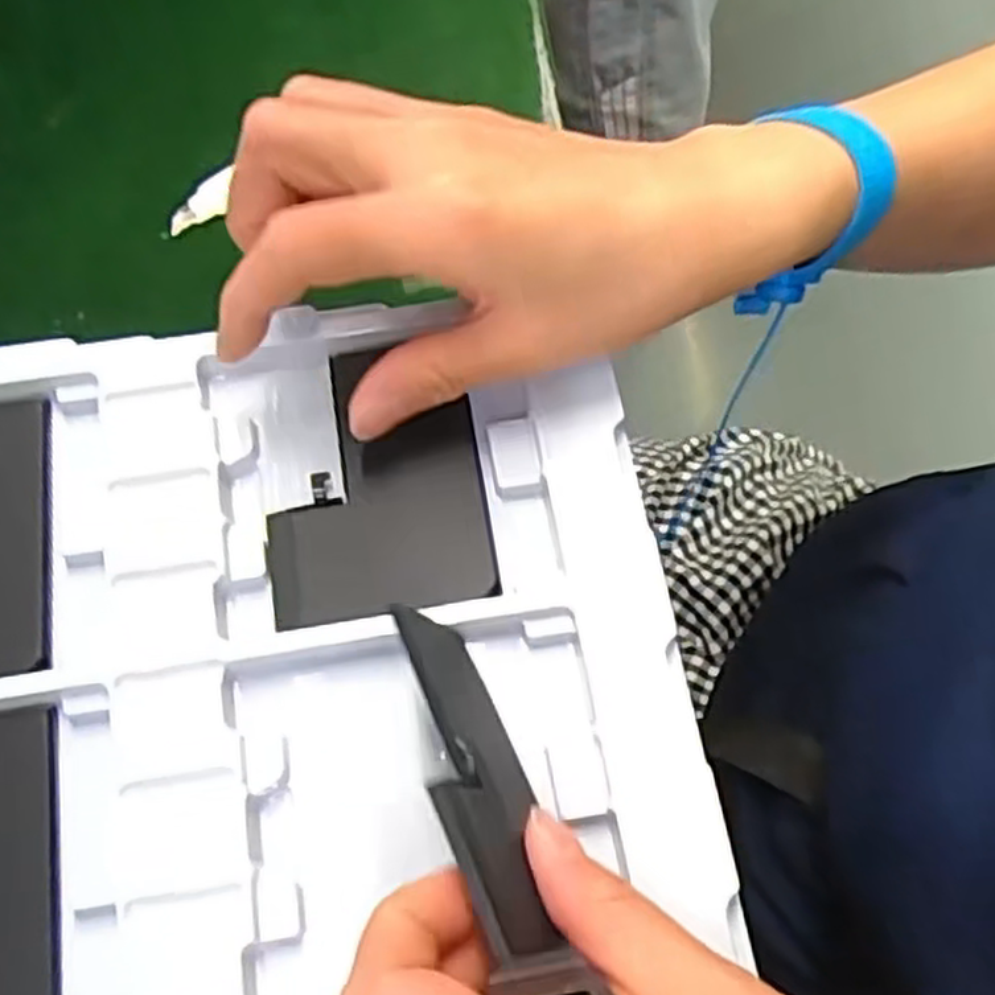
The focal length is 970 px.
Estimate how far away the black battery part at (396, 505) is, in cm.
29.6
